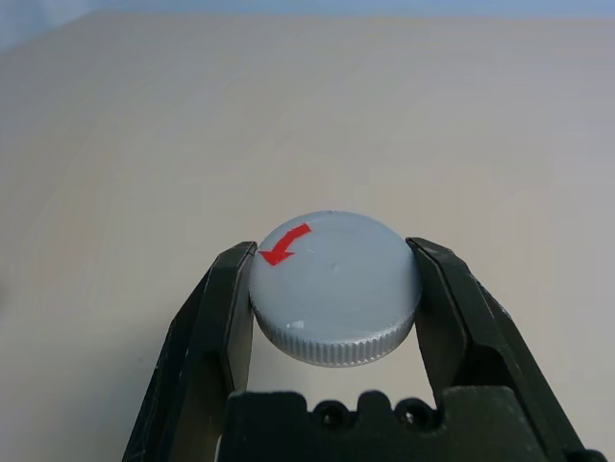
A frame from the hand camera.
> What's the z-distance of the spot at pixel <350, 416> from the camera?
Maybe 6.1 cm.
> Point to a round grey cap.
<337, 289>
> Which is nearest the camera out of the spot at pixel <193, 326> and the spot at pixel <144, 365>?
The spot at pixel <193, 326> is nearer.
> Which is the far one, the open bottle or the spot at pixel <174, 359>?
I don't see any open bottle in this image.
